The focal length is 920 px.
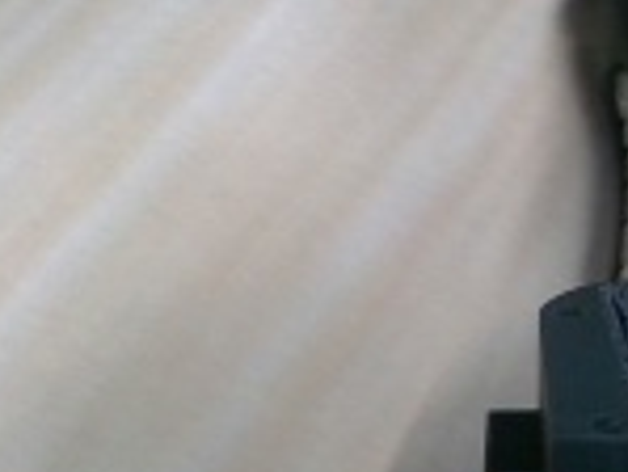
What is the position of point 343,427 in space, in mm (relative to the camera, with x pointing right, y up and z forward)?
(4, -28, 136)

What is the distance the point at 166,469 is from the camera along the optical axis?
0.133m

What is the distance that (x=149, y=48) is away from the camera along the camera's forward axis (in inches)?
7.12

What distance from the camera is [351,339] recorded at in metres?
0.145

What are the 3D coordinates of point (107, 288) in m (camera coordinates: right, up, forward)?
(-0.030, -0.008, 0.151)

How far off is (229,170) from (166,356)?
0.036 m

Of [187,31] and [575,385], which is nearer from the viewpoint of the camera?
[575,385]

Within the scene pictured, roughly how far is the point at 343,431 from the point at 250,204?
0.044 meters

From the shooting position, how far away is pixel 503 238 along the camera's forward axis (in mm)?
155

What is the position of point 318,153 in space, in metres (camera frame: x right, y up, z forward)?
(0.001, 0.014, 0.166)

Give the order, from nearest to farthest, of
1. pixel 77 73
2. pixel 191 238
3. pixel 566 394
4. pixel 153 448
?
pixel 566 394 → pixel 153 448 → pixel 191 238 → pixel 77 73

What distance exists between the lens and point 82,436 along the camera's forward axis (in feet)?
0.449

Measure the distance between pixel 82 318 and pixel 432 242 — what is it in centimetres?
5.5

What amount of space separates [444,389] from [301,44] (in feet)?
0.251

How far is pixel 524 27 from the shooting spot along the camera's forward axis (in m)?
0.186

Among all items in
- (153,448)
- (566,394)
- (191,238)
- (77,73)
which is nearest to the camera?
(566,394)

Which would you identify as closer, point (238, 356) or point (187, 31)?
point (238, 356)

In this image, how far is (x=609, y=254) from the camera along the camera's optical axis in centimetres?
15.4

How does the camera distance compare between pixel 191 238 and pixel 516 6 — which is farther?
pixel 516 6

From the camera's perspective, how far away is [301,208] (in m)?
0.159

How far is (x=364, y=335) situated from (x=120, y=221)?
0.143ft

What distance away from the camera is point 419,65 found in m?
0.179
